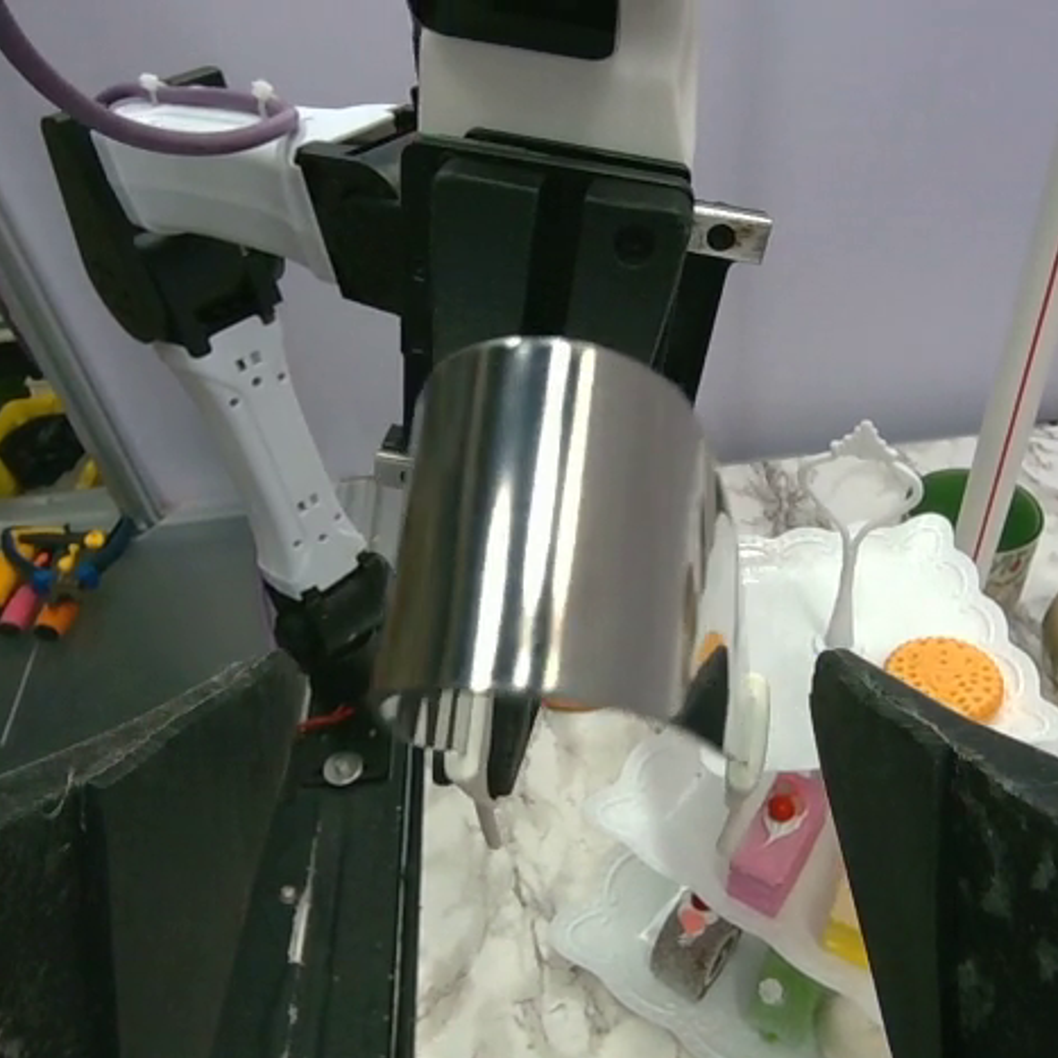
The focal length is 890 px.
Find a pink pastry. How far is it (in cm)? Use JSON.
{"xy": [771, 855], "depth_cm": 43.1}
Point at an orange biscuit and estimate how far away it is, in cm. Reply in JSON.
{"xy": [948, 669], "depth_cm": 37.9}
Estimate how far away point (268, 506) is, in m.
0.58
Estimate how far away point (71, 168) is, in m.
0.43
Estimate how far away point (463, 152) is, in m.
0.18
